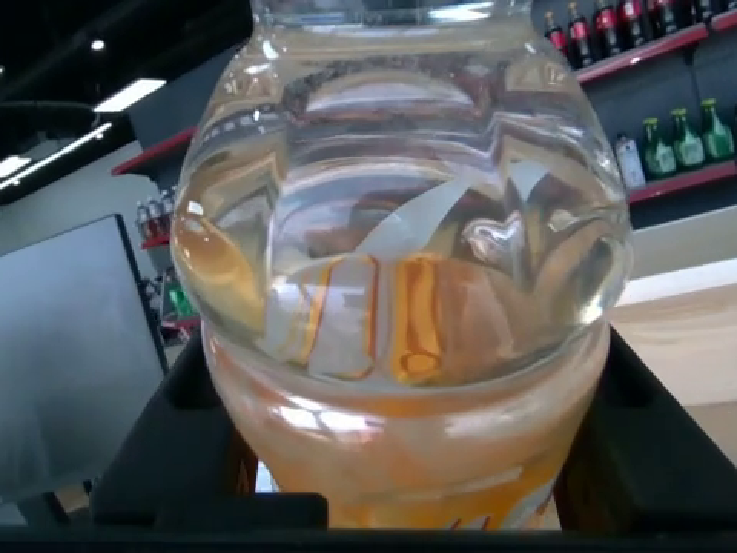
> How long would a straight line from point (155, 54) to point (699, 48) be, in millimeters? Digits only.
4203
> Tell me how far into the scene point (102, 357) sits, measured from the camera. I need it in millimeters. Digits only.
566
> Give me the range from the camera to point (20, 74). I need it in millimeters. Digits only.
3689
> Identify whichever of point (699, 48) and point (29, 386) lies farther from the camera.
point (699, 48)
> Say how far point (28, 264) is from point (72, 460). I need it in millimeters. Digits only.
229
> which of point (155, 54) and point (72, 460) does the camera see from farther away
point (155, 54)
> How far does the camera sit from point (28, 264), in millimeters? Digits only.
546
